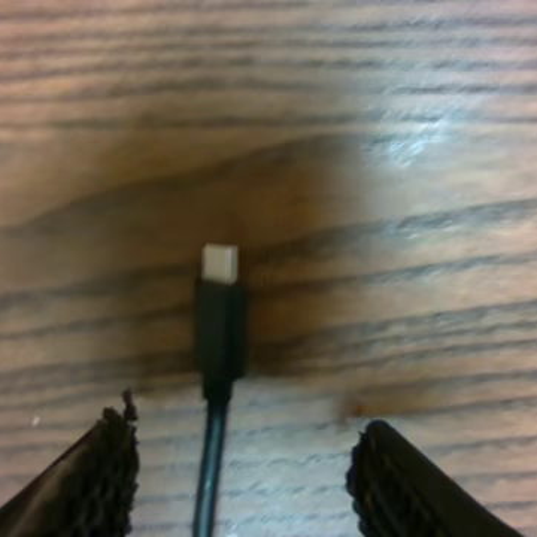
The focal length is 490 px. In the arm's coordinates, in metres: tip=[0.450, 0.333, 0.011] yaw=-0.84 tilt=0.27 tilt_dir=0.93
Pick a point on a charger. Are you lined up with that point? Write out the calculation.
Charger: at (218, 321)
Where the gripper would land: (259, 413)
Error right in the picture ≈ -0.008 m
Error up in the picture ≈ 0.022 m
Picture right, in the arm's axes = (cos(yaw), sin(yaw)) = (cos(-0.84), sin(-0.84)) = (0.667, -0.745)
Picture up, in the arm's axes = (-sin(yaw), cos(yaw)) = (0.745, 0.667)
Move = error right * picture right + error up * picture up = -0.008 * (0.667, -0.745) + 0.022 * (0.745, 0.667) = (0.011, 0.021) m
New position = tip + move = (0.450, 0.333) + (0.011, 0.021) = (0.461, 0.354) m
Length of the move = sqrt(0.011^2 + 0.021^2) = 0.024 m
Lined up (within 0.02 m)? 0.024 >= 0.02, so no
